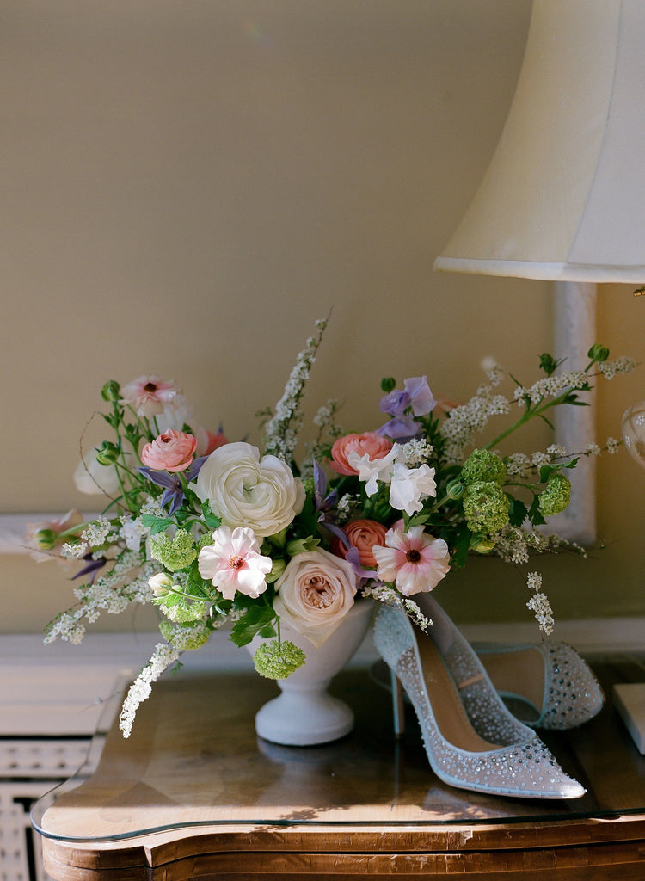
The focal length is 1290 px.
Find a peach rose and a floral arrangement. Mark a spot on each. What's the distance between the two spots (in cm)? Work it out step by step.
Peach rose: at (316, 594), depth ~ 109.1 cm
Floral arrangement: at (307, 510), depth ~ 114.3 cm
Offset across the image ~ 6.8 cm
Depth offset = 114.3 - 109.1 = 5.2 cm
Total distance = sqrt(offset across the image**2 + depth offset**2) = sqrt(6.8**2 + 5.2**2) = 8.6 cm
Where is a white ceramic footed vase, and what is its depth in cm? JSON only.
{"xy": [312, 684], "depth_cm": 122.8}
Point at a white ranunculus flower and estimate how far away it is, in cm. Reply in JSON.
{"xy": [249, 489], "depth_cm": 108.3}
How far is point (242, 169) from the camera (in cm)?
137.1
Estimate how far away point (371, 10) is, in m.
1.34
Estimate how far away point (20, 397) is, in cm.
140.4
